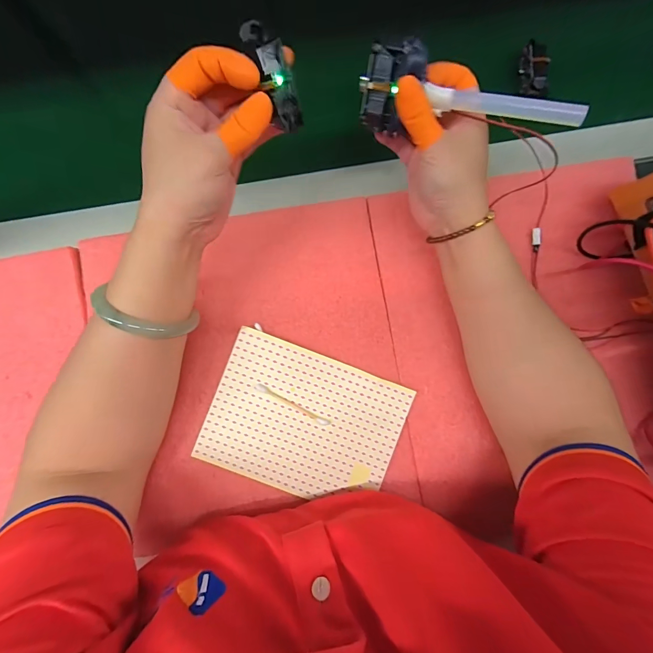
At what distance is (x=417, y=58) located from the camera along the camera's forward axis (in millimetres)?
223

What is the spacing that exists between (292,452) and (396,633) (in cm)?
15.2

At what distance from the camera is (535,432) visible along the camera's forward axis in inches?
10.24

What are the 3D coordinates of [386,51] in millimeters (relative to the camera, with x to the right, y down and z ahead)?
(40, -185, 225)

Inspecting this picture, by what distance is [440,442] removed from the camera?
30.7 centimetres

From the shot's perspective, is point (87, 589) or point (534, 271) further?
point (534, 271)

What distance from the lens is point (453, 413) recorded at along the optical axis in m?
0.310

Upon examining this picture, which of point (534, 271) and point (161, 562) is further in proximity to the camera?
point (534, 271)

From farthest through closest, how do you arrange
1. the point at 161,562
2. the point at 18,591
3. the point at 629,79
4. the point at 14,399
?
the point at 629,79 → the point at 14,399 → the point at 161,562 → the point at 18,591

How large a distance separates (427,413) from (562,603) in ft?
0.504

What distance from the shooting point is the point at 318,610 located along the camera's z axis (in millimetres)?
196

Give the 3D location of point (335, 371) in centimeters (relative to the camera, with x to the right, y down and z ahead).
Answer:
(0.8, 4.1, 30.5)

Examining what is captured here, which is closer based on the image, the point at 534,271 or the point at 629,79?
the point at 534,271

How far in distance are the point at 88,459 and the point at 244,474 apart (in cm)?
12.0

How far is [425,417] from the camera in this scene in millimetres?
309

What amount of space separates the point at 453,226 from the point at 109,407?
28.8 cm

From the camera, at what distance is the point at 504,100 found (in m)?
0.237

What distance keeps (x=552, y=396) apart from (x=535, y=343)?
4.3cm

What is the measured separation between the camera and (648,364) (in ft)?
1.033

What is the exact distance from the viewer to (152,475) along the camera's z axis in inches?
11.73

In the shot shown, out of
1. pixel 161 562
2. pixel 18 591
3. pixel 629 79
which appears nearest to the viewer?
pixel 18 591

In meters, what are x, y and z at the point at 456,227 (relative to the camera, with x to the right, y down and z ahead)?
(0.099, -0.075, 0.253)

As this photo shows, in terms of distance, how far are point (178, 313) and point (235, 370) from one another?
0.081 meters
